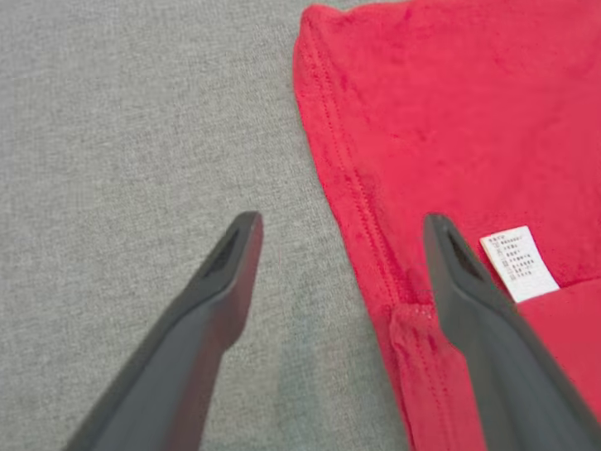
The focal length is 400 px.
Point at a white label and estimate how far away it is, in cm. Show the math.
Position in the image: (510, 247)
Opposite edges: (502, 231), (535, 296)
Apparent span = √((535 - 502)² + (296 - 231)²) = 73 px
Physical span ≈ 3.2 cm
Distance = focal length · physical span / apparent span = 400 · 3.2 / 73 = 17.5 cm
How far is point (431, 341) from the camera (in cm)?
16.1
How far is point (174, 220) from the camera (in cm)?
19.1
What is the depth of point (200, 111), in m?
0.21
